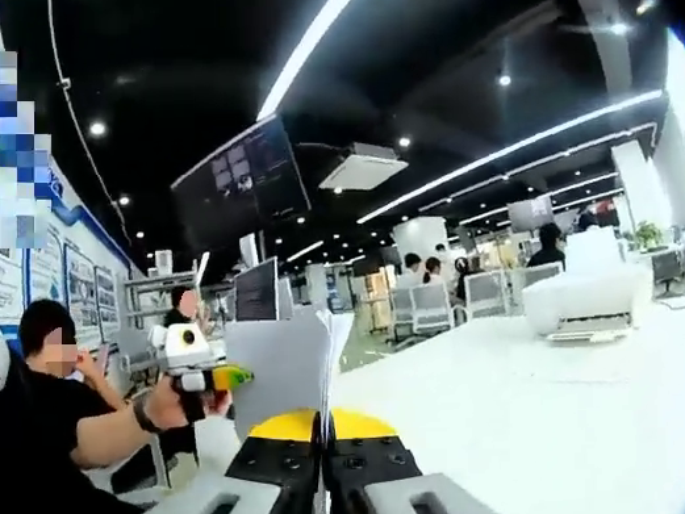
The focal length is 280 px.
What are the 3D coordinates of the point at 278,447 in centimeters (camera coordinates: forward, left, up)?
(7.1, 2.0, -6.0)

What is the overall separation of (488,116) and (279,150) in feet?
10.932

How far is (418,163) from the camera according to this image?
401.8 centimetres

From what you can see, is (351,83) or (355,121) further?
(355,121)

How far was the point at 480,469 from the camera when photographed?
0.221 m

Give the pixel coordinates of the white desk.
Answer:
(558, 412)

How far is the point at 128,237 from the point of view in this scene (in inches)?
155.25

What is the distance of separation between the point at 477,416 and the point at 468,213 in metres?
6.165

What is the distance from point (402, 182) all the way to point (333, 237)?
190.8 centimetres

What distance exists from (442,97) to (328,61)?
137.6 centimetres

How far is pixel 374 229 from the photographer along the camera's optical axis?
5.734 metres

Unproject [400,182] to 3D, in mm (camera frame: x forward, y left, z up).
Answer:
(4545, -990, 1284)

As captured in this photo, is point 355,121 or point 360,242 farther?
point 360,242

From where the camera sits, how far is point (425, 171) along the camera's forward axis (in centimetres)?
428.3

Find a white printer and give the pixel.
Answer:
(584,300)

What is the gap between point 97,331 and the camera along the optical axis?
83.54 inches

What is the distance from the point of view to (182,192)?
3.209 ft

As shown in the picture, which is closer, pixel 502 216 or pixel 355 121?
pixel 355 121

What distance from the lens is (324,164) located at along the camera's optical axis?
3.526 meters
